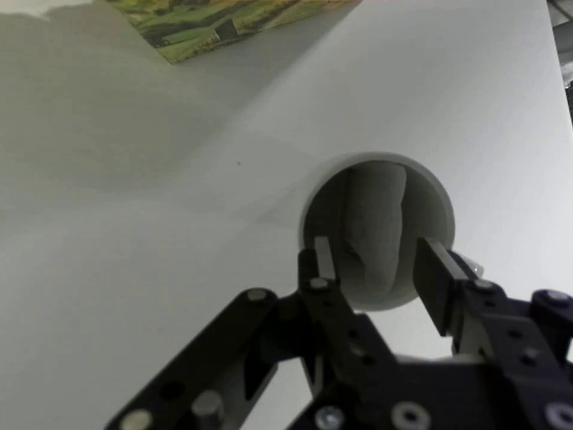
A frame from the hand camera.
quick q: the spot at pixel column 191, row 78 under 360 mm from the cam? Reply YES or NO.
YES
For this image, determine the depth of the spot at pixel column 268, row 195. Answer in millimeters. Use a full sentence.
The depth of the spot at pixel column 268, row 195 is 293 mm.
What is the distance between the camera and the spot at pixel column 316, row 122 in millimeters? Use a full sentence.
The distance between the camera and the spot at pixel column 316, row 122 comes out to 285 mm.
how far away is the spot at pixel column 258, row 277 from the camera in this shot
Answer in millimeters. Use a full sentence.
The distance from the camera to the spot at pixel column 258, row 277 is 303 mm.
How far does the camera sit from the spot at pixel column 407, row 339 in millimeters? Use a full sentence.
The spot at pixel column 407, row 339 has a depth from the camera of 312 mm.
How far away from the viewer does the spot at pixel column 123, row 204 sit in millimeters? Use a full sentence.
The spot at pixel column 123, row 204 sits 291 mm from the camera.
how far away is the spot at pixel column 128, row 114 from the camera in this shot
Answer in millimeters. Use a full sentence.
The picture puts the spot at pixel column 128, row 114 at a depth of 281 mm.
